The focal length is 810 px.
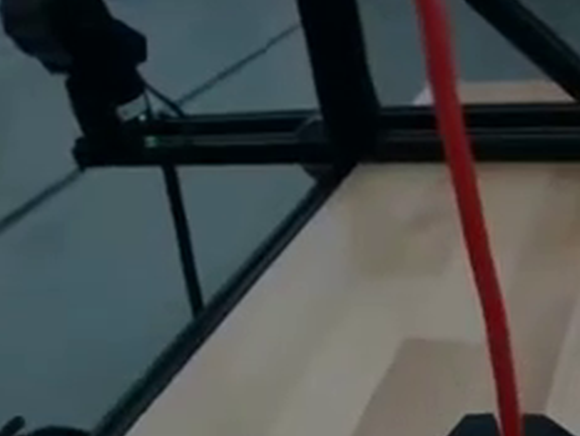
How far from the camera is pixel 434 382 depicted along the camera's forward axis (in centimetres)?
39.4

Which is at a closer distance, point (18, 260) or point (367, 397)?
point (367, 397)

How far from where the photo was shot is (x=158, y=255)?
7.685 feet

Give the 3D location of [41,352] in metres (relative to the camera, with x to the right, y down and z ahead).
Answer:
(-0.576, 0.322, 2.008)

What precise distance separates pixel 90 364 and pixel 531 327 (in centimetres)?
162.5

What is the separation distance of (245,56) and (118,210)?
4.940ft

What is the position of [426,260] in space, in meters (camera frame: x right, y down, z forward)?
(0.086, 0.026, 0.504)

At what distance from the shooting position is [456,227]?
53.4 cm

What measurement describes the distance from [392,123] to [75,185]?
243.4cm

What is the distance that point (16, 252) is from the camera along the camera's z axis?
101.00 inches

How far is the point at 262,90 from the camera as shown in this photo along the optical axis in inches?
136.84

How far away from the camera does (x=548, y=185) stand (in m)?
0.558

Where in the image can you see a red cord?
[464, 185]

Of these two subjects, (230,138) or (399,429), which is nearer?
(399,429)

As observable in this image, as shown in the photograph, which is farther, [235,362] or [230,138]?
[230,138]

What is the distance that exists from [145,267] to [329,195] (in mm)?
1724

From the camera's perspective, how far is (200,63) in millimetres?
3976

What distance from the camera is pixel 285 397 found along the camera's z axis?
413 mm
